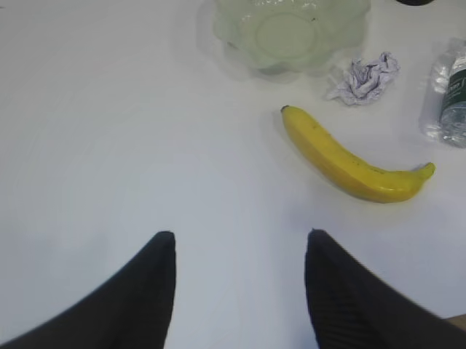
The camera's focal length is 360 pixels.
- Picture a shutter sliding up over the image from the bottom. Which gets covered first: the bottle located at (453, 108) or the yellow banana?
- The yellow banana.
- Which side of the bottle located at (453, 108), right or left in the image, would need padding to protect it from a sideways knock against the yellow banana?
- Left.
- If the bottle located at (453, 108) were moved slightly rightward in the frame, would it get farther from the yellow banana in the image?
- Yes.
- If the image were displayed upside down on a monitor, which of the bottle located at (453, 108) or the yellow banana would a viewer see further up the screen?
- The yellow banana.
